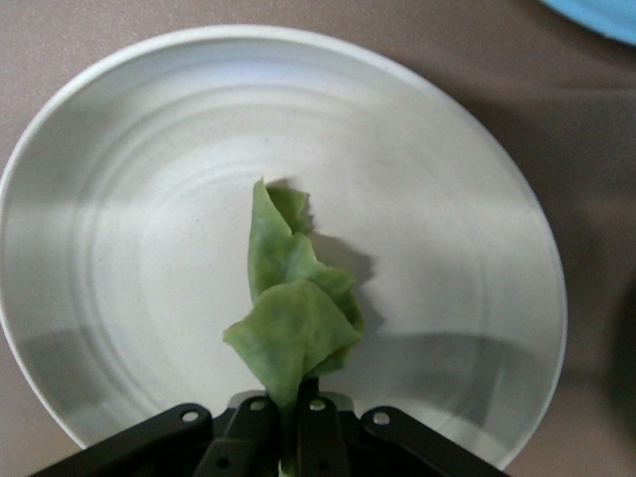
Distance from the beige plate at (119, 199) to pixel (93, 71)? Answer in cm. Roughly 4.6 cm.
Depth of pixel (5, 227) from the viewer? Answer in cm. Roughly 12.6 cm.
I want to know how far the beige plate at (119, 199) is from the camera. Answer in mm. Roughly 135 mm.
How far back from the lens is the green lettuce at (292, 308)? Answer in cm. Roughly 12.4 cm.
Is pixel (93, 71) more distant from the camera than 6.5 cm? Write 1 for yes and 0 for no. 1
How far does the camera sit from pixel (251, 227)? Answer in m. Roughly 0.132 m.
